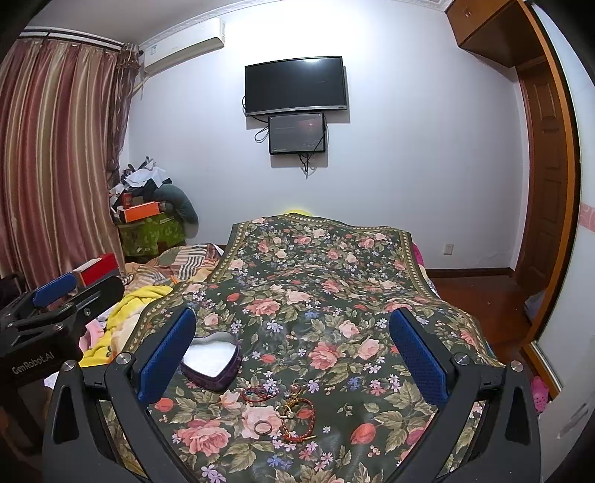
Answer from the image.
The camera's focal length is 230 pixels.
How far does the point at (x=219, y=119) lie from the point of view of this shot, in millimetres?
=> about 1557 millimetres
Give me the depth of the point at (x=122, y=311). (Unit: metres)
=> about 0.500 metres
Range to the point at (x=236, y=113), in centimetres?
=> about 152.1 centimetres
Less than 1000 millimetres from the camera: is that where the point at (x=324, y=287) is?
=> yep
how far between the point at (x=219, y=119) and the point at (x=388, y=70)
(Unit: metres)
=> about 1.351 metres
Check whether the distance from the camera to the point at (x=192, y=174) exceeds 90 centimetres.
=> yep
